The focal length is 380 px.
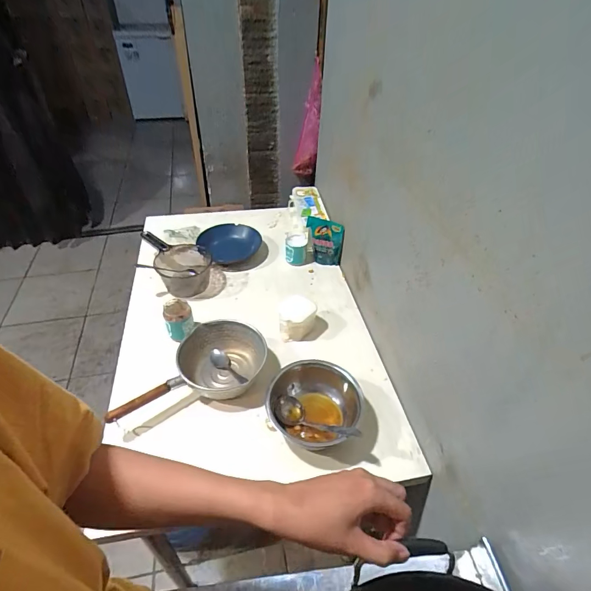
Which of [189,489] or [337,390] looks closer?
[189,489]

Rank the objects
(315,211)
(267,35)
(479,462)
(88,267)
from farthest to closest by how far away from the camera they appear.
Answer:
(88,267) > (267,35) > (315,211) > (479,462)

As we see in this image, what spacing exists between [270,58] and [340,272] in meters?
1.230

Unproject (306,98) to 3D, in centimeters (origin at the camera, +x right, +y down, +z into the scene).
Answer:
(5.3, -93.3, 178.6)

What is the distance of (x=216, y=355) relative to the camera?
874 mm

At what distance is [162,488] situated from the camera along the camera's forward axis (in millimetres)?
354

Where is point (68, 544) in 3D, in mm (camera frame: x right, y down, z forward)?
(-164, 180, 272)

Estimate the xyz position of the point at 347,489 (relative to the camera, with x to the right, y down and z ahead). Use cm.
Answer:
(4.9, 18.2, 35.3)

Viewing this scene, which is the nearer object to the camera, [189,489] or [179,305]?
[189,489]

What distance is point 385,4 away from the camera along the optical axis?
1.962ft

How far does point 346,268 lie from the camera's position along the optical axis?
3.666 ft

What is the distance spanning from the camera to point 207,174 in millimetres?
2236

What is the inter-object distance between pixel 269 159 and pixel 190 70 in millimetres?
672

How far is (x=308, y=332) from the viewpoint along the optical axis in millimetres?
956

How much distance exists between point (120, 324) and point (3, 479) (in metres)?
1.829

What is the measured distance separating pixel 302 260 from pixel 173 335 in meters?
0.438

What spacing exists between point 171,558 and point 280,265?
2.573 ft

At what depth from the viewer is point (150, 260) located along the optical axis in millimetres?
1145

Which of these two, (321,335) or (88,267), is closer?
(321,335)

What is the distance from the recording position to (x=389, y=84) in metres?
0.811

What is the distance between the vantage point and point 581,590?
0.398 m

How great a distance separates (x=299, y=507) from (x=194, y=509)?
96 millimetres

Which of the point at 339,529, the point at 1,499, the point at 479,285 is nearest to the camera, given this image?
the point at 1,499
